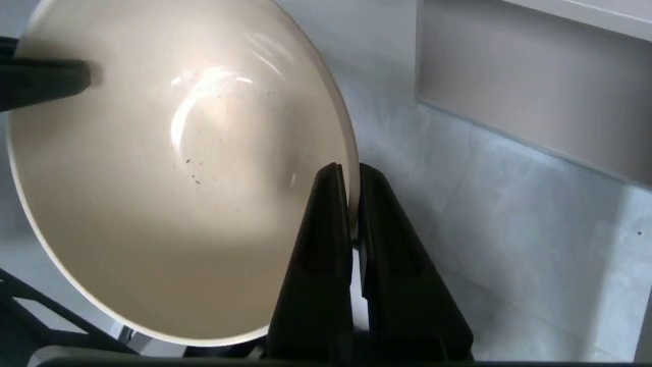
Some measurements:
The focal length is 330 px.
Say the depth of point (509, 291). about 60.6 cm
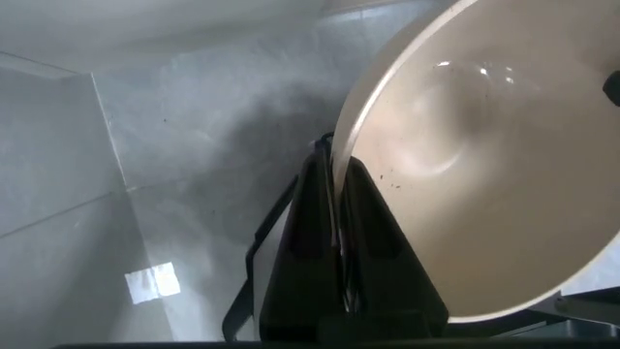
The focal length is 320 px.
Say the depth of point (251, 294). about 51.0 cm
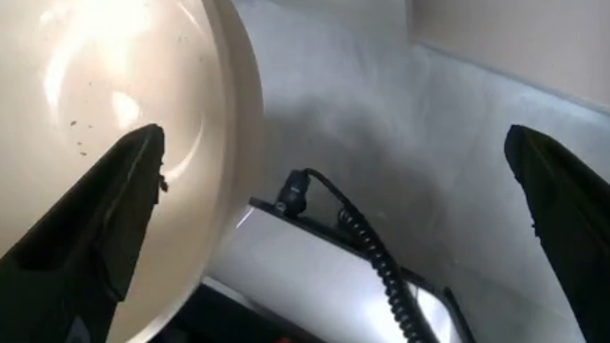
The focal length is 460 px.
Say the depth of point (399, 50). about 68.2 cm
